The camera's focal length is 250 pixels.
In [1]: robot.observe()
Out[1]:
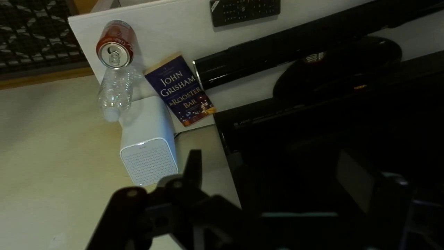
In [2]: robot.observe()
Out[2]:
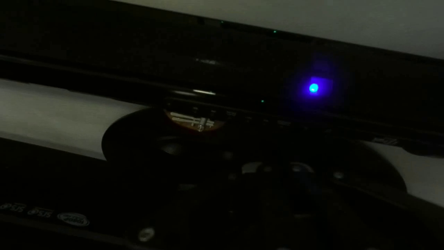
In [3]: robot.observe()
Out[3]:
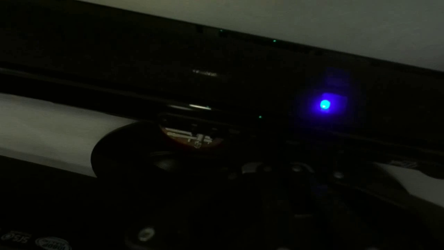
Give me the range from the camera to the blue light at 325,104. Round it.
0.17 meters, roughly.
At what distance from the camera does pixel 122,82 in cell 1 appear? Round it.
Maybe 0.54 meters.
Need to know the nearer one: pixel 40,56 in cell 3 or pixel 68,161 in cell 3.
That would be pixel 40,56 in cell 3.
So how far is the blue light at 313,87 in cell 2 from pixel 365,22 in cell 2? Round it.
Straight line: 0.09 meters.
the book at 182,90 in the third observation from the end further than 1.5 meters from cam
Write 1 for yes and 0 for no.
0
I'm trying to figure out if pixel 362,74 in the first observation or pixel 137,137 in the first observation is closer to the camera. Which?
Pixel 137,137 in the first observation is closest.
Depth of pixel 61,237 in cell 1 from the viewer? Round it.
Depth: 0.65 meters.
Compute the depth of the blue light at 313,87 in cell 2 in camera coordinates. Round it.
Estimated at 0.19 meters.
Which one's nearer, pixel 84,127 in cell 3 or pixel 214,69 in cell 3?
Pretty sure it's pixel 214,69 in cell 3.
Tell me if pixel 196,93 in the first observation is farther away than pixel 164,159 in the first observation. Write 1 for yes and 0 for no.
1
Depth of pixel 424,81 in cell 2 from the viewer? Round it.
Somewhere near 0.20 meters.
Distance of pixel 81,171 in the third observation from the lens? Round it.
I'd estimate 0.34 meters.
